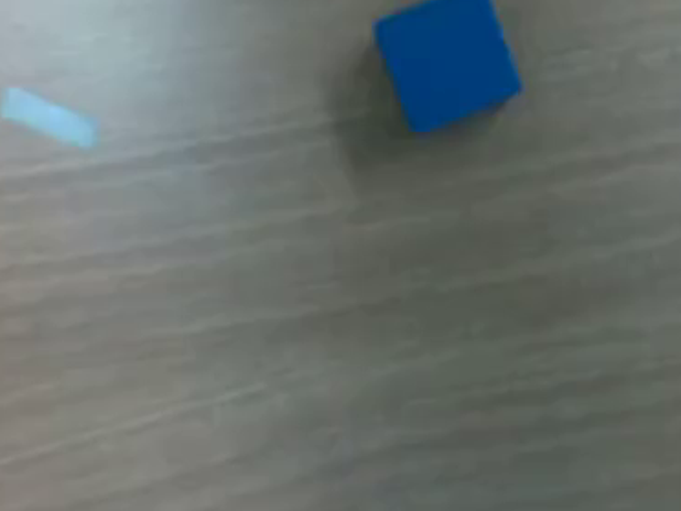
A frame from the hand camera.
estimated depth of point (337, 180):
27.4 centimeters
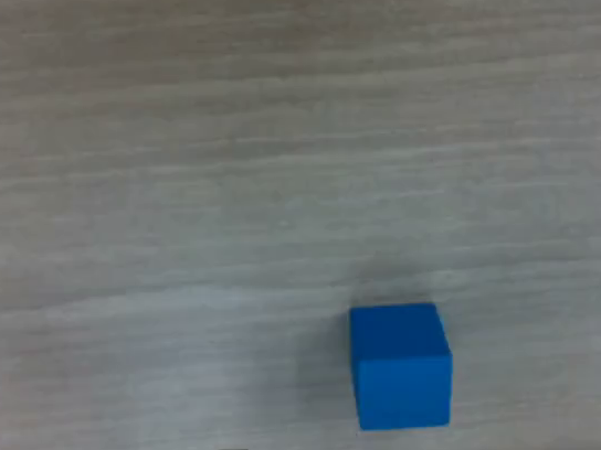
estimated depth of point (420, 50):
16.6 centimeters
